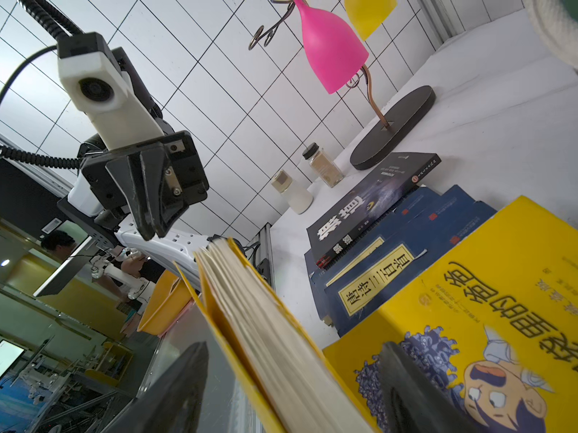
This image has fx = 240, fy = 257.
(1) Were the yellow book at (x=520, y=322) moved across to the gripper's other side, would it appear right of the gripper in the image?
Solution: no
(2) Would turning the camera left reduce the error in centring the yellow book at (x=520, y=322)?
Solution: no
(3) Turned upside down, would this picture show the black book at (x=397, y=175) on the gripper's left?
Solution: yes
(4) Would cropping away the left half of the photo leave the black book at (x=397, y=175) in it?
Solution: yes
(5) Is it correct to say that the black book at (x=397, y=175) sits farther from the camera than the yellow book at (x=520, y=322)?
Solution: yes
